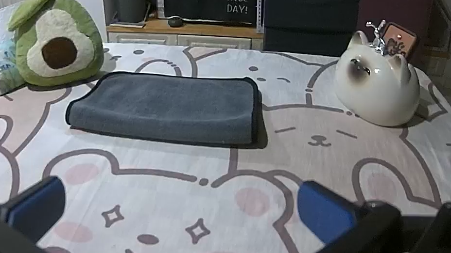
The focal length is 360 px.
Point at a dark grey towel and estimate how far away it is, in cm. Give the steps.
Position in the image: (216, 112)
Opposite edges: (69, 104), (260, 113)
Size in the image = √((260 − 69)² + (113 − 104)²) = 191 px
Real size ≈ 30.0 cm
Depth = focal length × real size / size in the image = 360 × 30.0 / 191 = 56.5 cm
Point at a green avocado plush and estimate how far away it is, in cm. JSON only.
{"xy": [57, 35], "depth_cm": 66.2}
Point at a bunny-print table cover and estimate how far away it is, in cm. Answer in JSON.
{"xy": [148, 208], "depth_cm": 42.2}
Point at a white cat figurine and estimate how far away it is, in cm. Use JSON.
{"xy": [375, 86], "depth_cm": 52.4}
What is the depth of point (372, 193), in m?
0.416
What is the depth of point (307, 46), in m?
1.390
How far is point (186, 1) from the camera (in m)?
2.375
